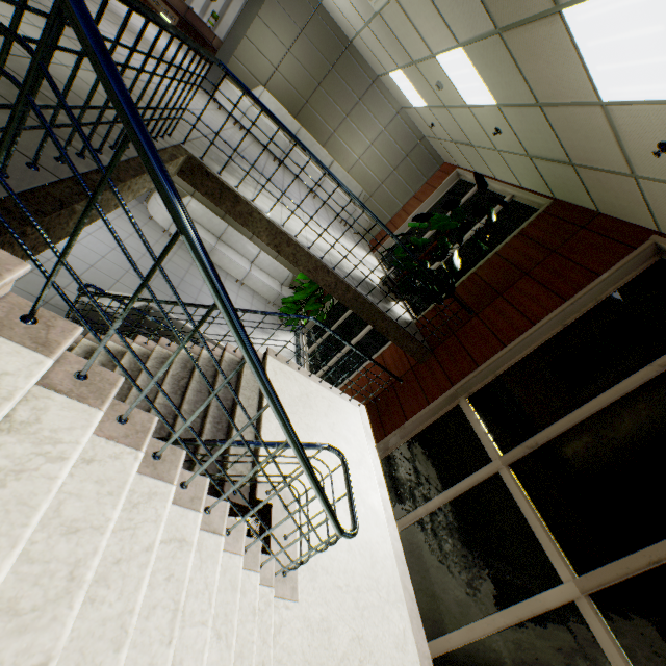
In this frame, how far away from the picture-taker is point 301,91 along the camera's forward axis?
8.66m

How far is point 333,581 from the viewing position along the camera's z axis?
3.46 m

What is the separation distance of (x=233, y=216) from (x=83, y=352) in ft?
9.70

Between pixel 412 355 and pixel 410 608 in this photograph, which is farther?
pixel 412 355

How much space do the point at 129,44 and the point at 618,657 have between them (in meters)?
10.4

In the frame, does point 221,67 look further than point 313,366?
No

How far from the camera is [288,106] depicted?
8.82 m

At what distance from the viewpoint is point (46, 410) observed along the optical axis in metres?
1.37

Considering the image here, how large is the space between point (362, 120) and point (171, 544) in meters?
10.3

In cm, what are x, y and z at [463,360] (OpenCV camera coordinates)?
(216, 46, 551)

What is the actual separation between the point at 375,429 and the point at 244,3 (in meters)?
21.1

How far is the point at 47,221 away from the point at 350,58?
948cm

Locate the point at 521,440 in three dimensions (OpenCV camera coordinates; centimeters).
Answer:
(245, 140, 433)

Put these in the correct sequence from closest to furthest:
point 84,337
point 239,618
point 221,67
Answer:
1. point 239,618
2. point 221,67
3. point 84,337

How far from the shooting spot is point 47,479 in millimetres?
1220

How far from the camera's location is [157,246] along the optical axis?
28.7 feet

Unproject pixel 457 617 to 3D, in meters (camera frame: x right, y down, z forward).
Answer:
(1.43, 3.28, 3.83)

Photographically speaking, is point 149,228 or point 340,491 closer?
point 340,491

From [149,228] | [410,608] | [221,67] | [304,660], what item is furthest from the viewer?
[149,228]

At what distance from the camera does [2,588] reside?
1090 millimetres

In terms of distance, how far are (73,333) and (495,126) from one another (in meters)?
6.59

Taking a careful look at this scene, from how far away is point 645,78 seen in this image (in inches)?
108

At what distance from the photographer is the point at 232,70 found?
8.28m
